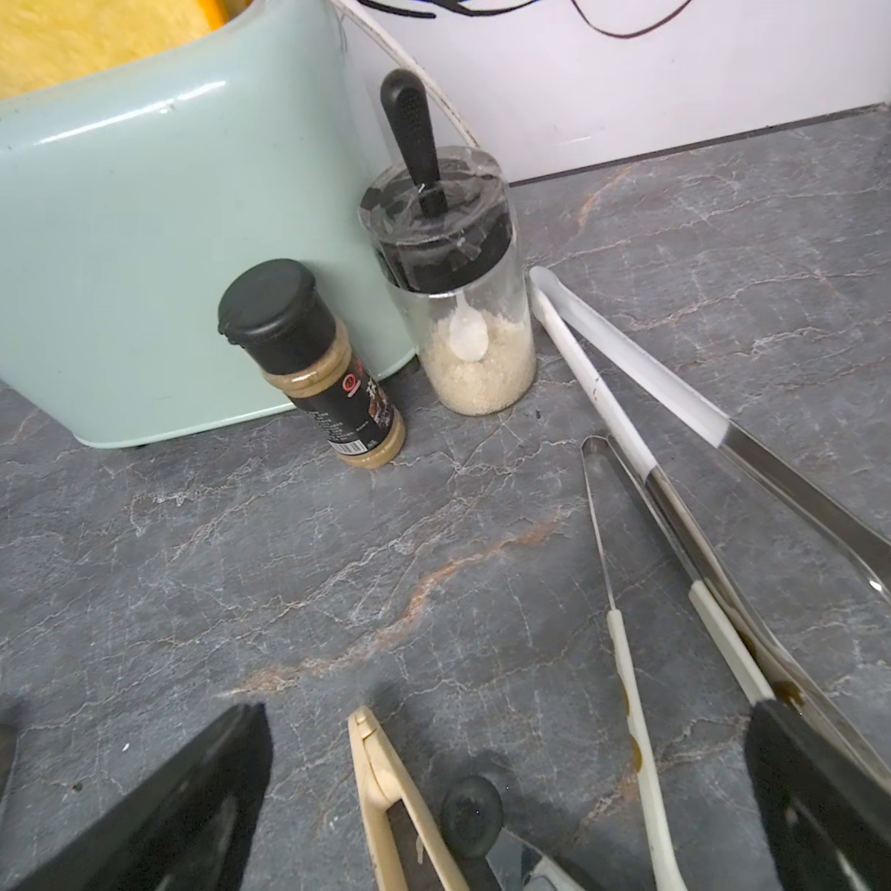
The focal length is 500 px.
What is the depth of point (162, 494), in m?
0.292
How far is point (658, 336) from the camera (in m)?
0.289
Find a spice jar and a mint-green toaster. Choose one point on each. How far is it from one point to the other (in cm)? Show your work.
Spice jar: pixel (275, 320), depth ≈ 18.9 cm
Mint-green toaster: pixel (57, 220), depth ≈ 19.0 cm
Offset across the image ≈ 9.1 cm
Depth offset = 19.0 − 18.9 = 0.1 cm
Straight-line distance = √(offset across the image² + depth offset²) = √(9.1² + 0.1²) = 9.1 cm
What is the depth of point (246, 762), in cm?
8.8
